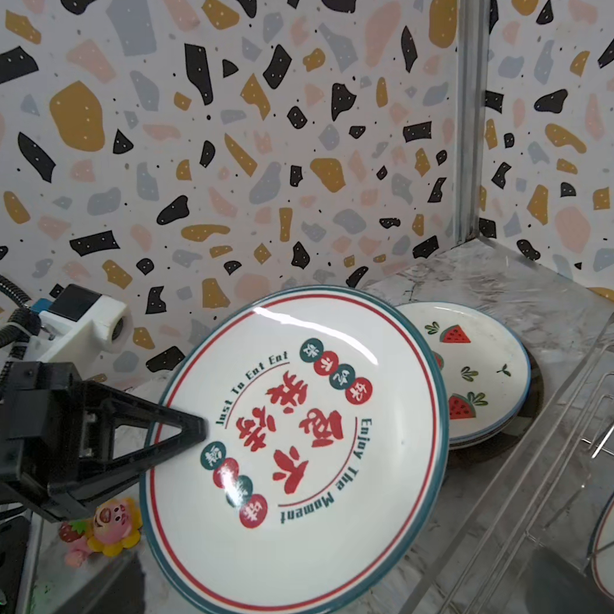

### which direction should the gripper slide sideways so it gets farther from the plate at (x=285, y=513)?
right

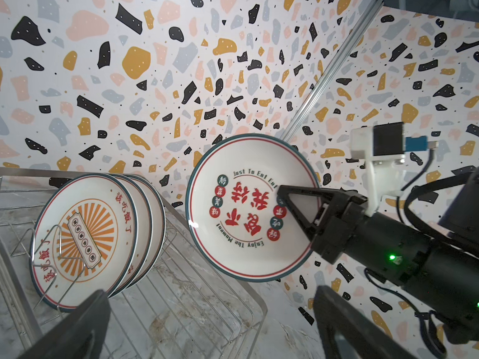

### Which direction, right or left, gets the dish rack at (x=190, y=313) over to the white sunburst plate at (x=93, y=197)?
left

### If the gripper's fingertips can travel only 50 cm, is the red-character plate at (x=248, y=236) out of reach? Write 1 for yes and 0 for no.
0

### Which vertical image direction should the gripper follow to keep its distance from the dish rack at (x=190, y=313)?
up

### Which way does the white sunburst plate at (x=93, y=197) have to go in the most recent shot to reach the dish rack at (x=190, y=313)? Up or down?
down

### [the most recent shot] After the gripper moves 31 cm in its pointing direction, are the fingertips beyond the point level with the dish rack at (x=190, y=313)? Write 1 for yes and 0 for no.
1

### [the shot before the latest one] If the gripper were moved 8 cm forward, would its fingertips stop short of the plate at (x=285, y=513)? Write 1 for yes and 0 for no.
1

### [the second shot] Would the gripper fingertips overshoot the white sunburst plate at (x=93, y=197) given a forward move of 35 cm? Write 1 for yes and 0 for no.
1

